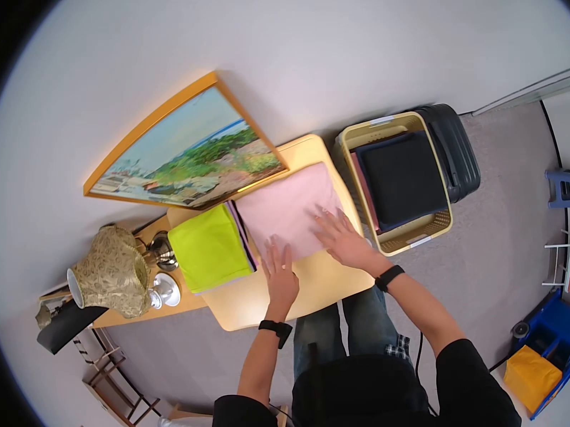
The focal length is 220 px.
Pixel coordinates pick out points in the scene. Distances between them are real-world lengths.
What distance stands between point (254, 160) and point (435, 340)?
0.508 meters

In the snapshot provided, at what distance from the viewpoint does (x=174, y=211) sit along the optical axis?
68.2cm

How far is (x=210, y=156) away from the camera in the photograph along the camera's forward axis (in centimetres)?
37.0

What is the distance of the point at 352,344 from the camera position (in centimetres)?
56.3

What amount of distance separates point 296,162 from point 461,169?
20.80 inches

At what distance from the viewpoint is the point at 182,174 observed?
0.394 meters

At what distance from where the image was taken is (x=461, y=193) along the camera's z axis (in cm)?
54.6

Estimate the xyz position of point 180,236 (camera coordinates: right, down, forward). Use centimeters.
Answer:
(-30.1, 6.2, 57.6)

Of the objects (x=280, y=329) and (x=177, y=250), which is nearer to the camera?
(x=280, y=329)

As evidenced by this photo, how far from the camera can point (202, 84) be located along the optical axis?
0.205 meters

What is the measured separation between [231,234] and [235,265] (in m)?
0.080

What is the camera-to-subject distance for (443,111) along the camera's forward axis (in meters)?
0.536

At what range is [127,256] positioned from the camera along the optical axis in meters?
0.483

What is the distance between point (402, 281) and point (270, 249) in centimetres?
34.3

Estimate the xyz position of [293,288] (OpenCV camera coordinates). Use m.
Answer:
(0.020, 0.192, 0.537)

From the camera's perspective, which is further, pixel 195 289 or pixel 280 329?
pixel 195 289

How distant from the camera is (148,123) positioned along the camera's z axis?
0.221m

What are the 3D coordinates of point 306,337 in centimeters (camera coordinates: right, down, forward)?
(5.9, 38.3, 59.7)

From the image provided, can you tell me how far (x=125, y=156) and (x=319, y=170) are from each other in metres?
0.458

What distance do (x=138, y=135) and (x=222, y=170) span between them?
0.750ft
